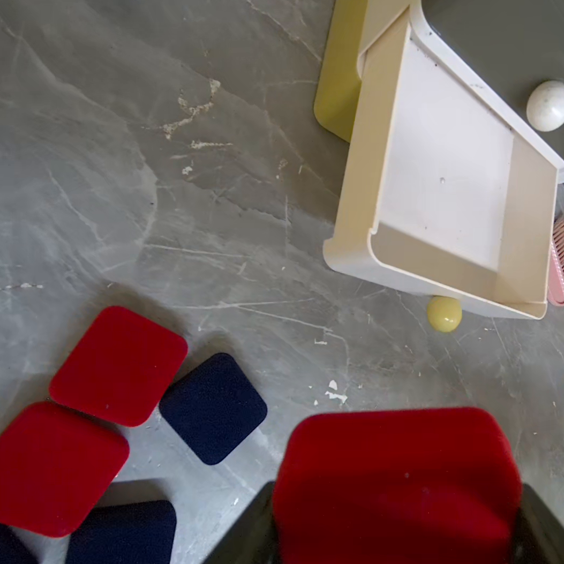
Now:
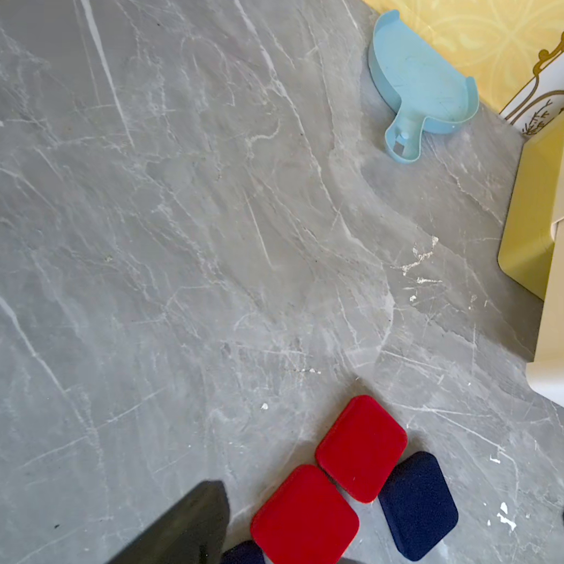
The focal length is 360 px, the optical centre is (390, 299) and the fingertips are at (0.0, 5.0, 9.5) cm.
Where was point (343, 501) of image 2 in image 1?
[101, 430]
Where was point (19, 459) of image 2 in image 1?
out of view
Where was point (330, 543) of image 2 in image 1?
[87, 479]
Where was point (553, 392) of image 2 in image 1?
[351, 270]
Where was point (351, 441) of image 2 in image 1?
[94, 364]
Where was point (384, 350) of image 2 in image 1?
[150, 243]
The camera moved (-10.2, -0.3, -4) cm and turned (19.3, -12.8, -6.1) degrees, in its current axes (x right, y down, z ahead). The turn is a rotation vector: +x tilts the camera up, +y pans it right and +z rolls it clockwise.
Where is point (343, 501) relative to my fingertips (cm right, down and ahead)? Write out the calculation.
Same point in image 1: (101, 430)
Lens distortion: small
Corrected for the turn = (101, 430) rotated by (-19.3, 12.8, 6.1) degrees = (161, 526)
Disparity in x = 161 − 343 = -182 px
Pixels from centre = 161 − 390 = -229 px
Depth = (focal length × move right − pixels from centre × move ahead) / disparity = (360 × (-10.2) − (-229) × (-4)) / (-182) = (-3672 − 916) / (-182) = -4588 / (-182) = 25.2 cm
Right of the camera ≈ -3.3 cm
Down from the camera ≈ 13.3 cm
From the fingertips = (right, down, depth) − fingertips = (-3.3, 13.3, 25.2) − (0.0, 5.0, 9.5) = (-3.3, 8.3, 15.7) cm
Would the fingertips close on that exact spot? no
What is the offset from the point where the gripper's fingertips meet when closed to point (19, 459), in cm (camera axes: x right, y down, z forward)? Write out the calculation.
Same point in image 1: out of view, so can't triangulate
Depth ≈ 20.0 cm
Right of the camera ≈ -20.7 cm
Down from the camera ≈ 8.3 cm
From the fingertips = (right, down, depth) − fingertips = (-20.7, 8.3, 20.0) − (0.0, 5.0, 9.5) = (-20.7, 3.3, 10.5) cm
Would the fingertips close on that exact spot? no
